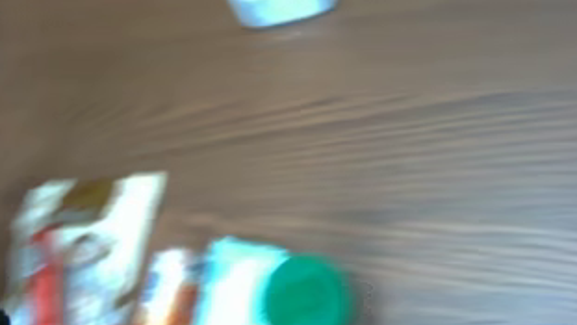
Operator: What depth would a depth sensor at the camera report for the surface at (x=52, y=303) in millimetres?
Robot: 593
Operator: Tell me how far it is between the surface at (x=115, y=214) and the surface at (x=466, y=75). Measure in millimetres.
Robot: 365
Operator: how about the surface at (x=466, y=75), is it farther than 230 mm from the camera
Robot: Yes.
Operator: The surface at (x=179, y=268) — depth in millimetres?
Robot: 559
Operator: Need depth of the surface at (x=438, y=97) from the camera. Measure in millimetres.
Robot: 539
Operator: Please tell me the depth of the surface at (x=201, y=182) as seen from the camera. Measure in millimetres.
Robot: 595
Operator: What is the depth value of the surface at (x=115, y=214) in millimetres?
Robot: 610
